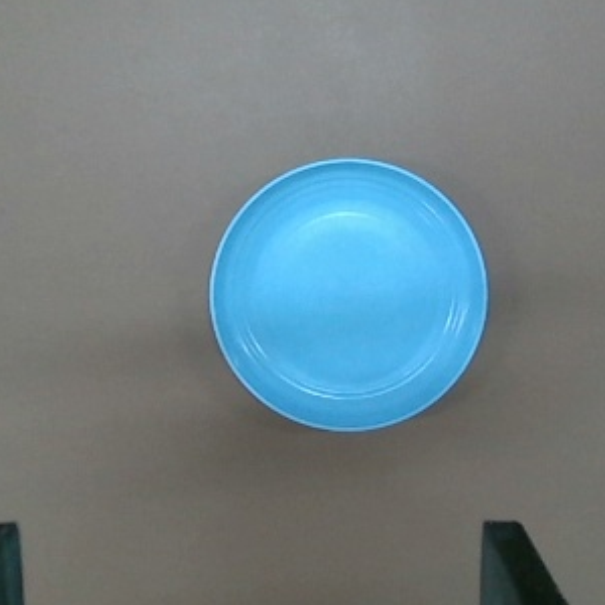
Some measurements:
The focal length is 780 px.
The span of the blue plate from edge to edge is 20 centimeters.
